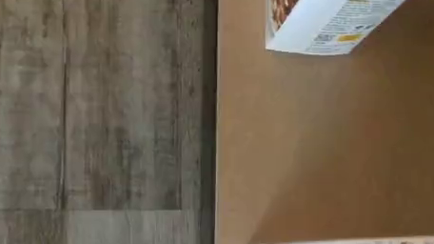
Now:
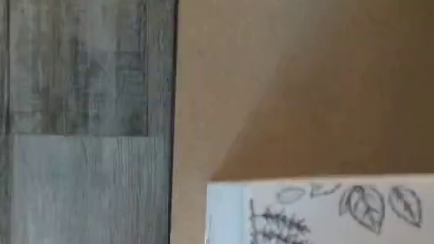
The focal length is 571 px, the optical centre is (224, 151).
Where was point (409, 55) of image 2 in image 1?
[399, 143]
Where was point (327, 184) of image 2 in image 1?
[385, 242]
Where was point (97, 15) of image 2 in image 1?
[138, 109]
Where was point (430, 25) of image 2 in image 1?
[414, 119]
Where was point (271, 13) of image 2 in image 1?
[290, 111]
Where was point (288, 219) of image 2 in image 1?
out of view
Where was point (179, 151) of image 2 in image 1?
[220, 221]
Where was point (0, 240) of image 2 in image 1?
out of view
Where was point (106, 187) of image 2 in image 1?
out of view
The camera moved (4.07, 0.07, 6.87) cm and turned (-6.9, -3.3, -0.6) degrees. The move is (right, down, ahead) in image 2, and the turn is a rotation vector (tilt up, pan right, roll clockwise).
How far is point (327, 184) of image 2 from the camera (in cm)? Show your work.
Same point in image 1: (385, 242)
Lens distortion: small
Corrected for the turn = (385, 242) rotated by (6.9, 3.3, 0.6) degrees = (418, 175)
Disparity in x = 418 − 327 = 91 px
Pixels from centre = 418 − 224 = 194 px
Depth = (focal length × move right − pixels from centre × move ahead) / disparity = (571 × 4.07 − 194 × 6.87) / 91 = (2323.97 − 1332.78) / 91 = 991.19 / 91 = 10.9 cm
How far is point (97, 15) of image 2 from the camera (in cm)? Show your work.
Same point in image 1: (138, 109)
Lens distortion: small
Corrected for the turn = (138, 109) rotated by (6.9, 3.3, 0.6) degrees = (171, 39)
Disparity in x = 171 − 97 = 74 px
Pixels from centre = 171 − 224 = -53 px
Depth = (focal length × move right − pixels from centre × move ahead) / disparity = (571 × 4.07 − (-53) × 6.87) / 74 = (2323.97 − (-364.11)) / 74 = 2688.08 / 74 = 36.3 cm
